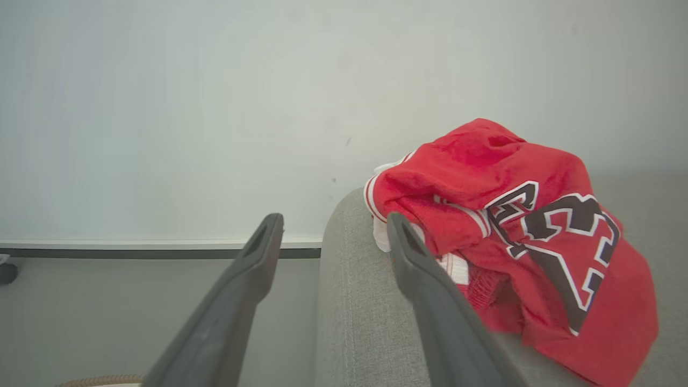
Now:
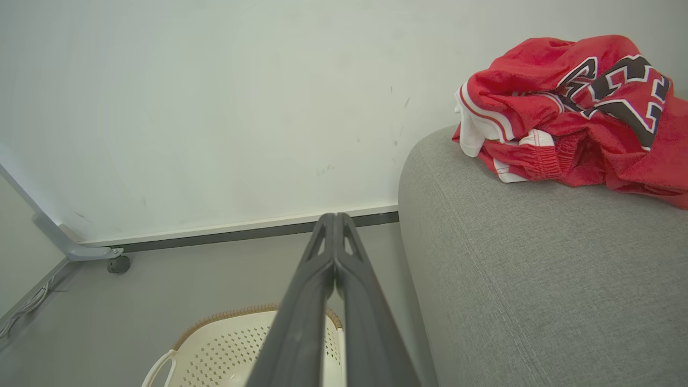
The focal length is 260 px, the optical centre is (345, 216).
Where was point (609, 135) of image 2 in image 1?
[534, 293]
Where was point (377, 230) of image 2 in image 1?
[307, 268]
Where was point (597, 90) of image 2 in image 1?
[532, 226]
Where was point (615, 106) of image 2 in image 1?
[548, 260]
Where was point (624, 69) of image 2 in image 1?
[569, 211]
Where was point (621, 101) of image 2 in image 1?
[556, 256]
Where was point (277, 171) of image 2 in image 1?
[193, 192]
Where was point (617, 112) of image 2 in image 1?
[548, 269]
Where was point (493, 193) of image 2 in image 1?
[395, 313]
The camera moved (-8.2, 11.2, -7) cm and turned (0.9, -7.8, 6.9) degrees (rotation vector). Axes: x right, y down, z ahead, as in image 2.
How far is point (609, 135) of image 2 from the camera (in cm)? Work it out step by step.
Same point in image 1: (534, 293)
Lens distortion: too large to triangulate
Depth: about 22.5 cm
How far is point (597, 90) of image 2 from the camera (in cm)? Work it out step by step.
Same point in image 1: (532, 226)
Lens distortion: too large to triangulate
Depth: about 23.5 cm
